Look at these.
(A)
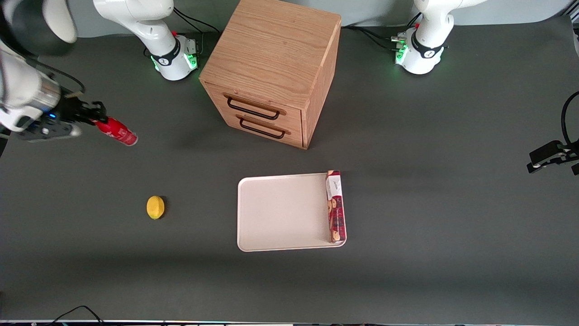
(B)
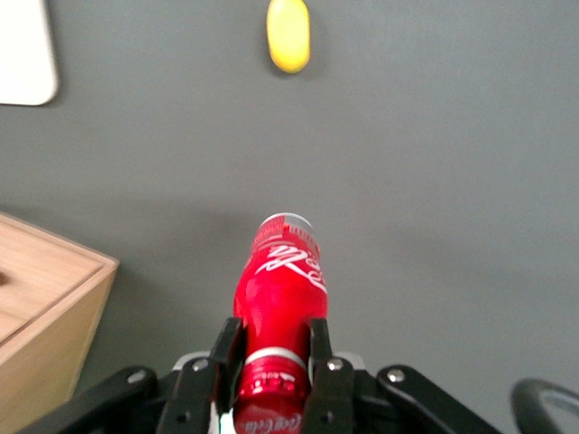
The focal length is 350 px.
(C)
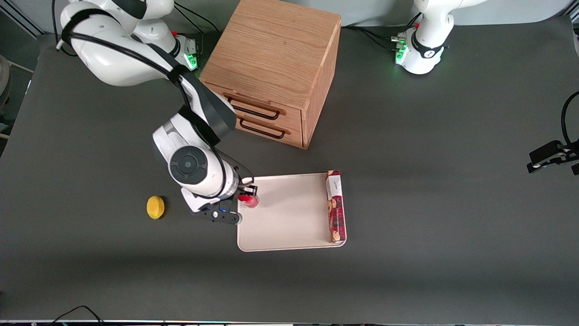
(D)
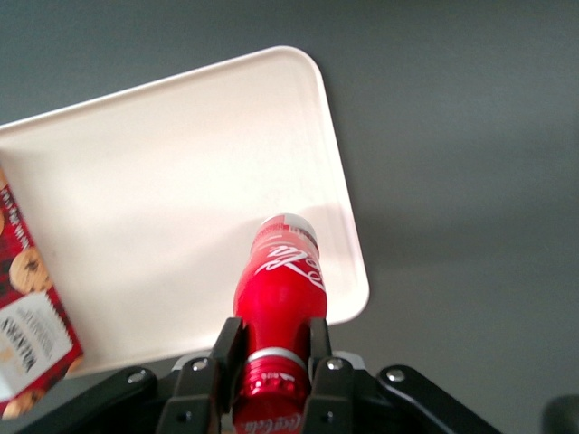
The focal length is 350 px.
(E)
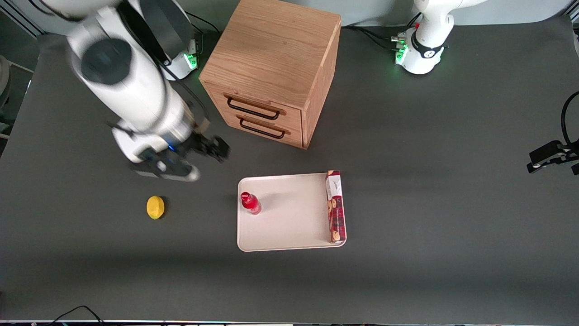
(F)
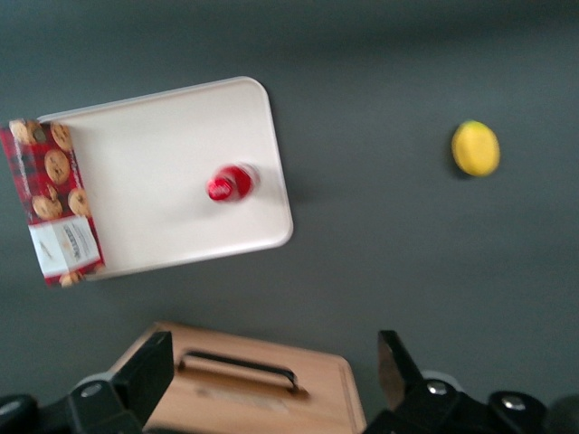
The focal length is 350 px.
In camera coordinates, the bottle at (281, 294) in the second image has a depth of 14.2 cm.
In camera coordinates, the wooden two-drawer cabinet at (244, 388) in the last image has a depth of 43.8 cm.
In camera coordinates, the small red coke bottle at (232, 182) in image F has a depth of 43.6 cm.
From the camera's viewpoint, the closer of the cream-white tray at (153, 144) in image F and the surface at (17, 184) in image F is the surface at (17, 184) in image F.
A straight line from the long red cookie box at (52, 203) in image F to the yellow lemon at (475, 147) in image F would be 60.2 cm long.
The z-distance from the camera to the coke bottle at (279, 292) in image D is 14.6 cm.
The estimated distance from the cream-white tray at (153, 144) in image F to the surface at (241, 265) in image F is 23.9 cm.
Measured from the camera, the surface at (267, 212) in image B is 50.5 cm away.
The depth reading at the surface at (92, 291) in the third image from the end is 34.4 cm.
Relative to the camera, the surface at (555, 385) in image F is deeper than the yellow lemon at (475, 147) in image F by 12.9 cm.
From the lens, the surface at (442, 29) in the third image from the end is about 28.4 cm away.
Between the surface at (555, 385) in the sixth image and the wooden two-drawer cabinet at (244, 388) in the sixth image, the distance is 57.4 cm.
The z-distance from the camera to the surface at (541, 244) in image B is 52.3 cm.
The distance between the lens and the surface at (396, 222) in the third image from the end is 32.1 cm.
